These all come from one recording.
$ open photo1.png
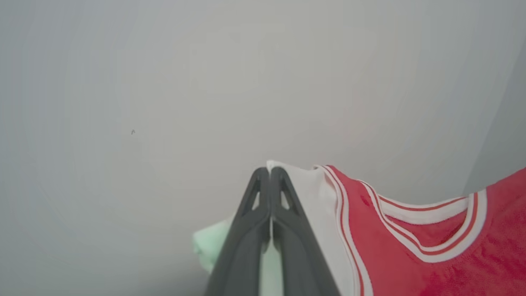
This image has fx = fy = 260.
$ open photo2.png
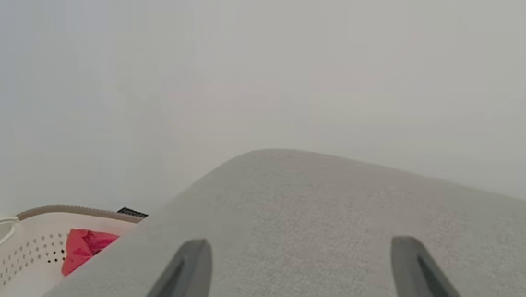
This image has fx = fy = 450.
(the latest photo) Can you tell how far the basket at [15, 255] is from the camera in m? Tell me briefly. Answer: 0.791 meters or so.
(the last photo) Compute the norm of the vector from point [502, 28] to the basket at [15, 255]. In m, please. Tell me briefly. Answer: 0.840 meters or so.
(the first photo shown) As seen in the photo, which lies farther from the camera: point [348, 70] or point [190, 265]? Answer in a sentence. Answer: Point [190, 265] lies farther out.
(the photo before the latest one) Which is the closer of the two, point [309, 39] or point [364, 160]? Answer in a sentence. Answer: That's point [309, 39].
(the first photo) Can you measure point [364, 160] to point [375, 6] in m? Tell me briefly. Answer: Roughly 0.303 meters.
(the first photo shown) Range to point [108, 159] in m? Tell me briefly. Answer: Looks like 0.447 meters.
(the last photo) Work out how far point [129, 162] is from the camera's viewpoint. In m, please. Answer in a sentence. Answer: That's 0.996 meters.
